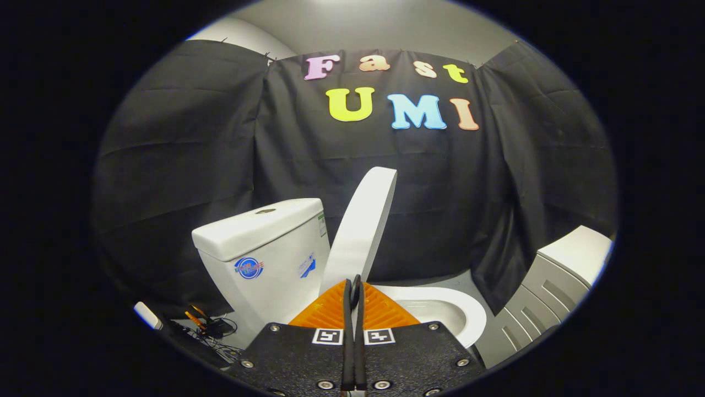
Given the spot at pixel [440, 134] and the white ceramic cistern at pixel [264, 247], return the one closer to the camera.
A. the spot at pixel [440, 134]
B. the white ceramic cistern at pixel [264, 247]
B. the white ceramic cistern at pixel [264, 247]
What's the distance to the spot at pixel [405, 107] from the camera position?
A. 1.39 m
B. 1.95 m
C. 0.99 m
C. 0.99 m
Now find how far the white ceramic cistern at pixel [264, 247] is from the white oval toilet seat at pixel [459, 311].
A. 0.89 m
B. 1.58 m
C. 0.28 m
D. 0.50 m
D. 0.50 m
I need the actual distance from the spot at pixel [262, 275] to the spot at pixel [500, 248], not the on-screen one.
A. 1.37 m
B. 2.67 m
C. 5.21 m
D. 0.70 m
A. 1.37 m
